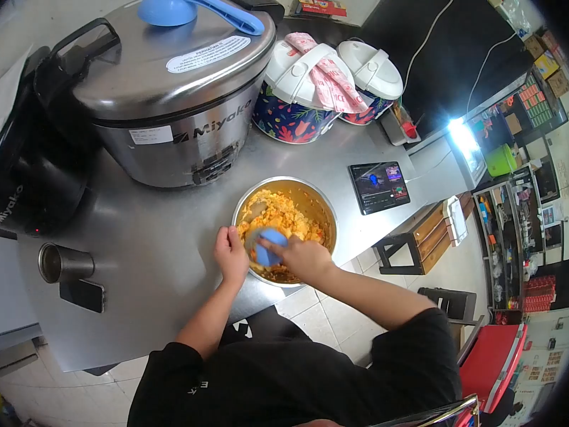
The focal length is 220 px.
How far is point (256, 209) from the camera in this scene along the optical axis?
21.04 inches

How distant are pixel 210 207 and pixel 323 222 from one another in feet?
0.94

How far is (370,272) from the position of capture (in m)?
1.53

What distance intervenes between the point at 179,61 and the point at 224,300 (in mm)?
378

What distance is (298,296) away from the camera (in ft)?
4.33

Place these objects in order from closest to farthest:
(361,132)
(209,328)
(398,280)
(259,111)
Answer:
(209,328) < (259,111) < (361,132) < (398,280)

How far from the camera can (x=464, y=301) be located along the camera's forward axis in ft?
3.99

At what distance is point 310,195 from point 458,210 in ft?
4.82

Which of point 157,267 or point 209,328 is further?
point 157,267

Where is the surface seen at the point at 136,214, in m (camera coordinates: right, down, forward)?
(-0.373, 0.003, 0.462)

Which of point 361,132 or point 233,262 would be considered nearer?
point 233,262

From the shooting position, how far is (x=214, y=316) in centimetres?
33.7

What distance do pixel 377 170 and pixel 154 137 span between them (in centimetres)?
68.0

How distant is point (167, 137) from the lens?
0.26 m

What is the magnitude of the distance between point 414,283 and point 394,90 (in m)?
1.77

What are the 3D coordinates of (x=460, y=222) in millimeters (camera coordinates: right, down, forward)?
(1372, 72, 1279)

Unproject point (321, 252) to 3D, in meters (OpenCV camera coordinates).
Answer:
(0.065, 0.069, 0.377)

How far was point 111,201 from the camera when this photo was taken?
1.444 ft

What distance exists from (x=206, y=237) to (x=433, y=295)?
1.95 m

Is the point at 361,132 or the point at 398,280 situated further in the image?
the point at 398,280

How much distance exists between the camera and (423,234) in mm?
1185

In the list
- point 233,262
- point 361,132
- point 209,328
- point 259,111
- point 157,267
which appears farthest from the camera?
point 361,132

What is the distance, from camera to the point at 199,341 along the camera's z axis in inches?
11.98
